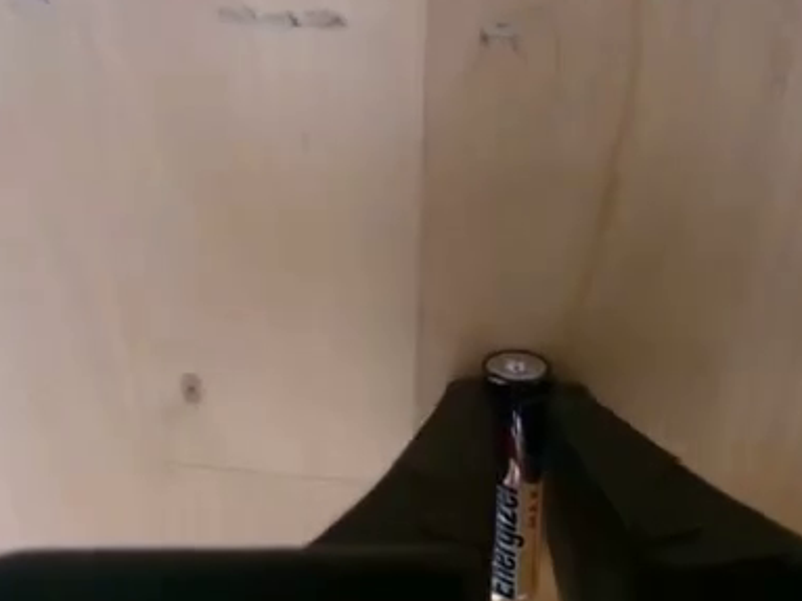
[INFO] fingertips → the small dark battery at (x=516, y=371): 1 inch
